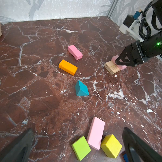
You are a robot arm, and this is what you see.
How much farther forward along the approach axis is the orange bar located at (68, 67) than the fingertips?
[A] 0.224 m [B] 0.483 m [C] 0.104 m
[A] 0.224 m
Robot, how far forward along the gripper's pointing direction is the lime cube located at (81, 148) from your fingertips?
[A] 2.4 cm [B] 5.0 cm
[B] 5.0 cm
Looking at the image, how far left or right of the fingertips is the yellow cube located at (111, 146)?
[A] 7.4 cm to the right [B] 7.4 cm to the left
[A] 7.4 cm to the right
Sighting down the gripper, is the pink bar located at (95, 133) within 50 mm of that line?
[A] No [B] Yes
[A] No
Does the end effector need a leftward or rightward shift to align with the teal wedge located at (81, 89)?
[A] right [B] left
[A] right
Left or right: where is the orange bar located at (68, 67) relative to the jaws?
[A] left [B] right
[A] left
